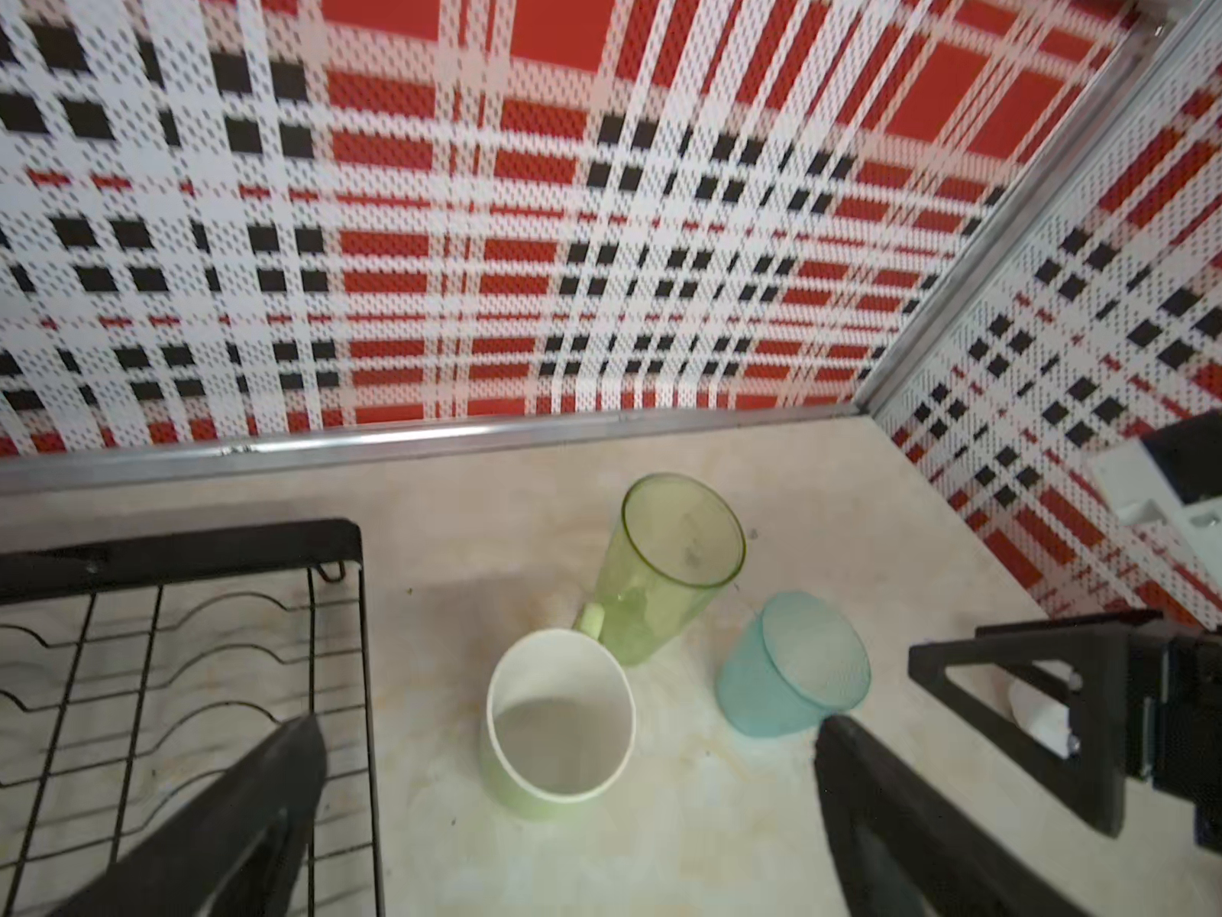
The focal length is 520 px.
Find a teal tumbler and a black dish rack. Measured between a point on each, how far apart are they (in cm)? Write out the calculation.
Teal tumbler: at (788, 689), depth ≈ 32.4 cm
Black dish rack: at (70, 727), depth ≈ 29.3 cm
Gap in the image plane ≈ 42.3 cm
Depth gap = 32.4 − 29.3 = 3.1 cm
Total distance = √(gap in the image plane² + depth gap²) = √(42.3² + 3.1²) = 42.4 cm
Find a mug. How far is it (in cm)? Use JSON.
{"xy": [574, 689], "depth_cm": 34.2}
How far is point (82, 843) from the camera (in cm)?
27.1
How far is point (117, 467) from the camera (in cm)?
44.5
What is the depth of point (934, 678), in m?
0.235
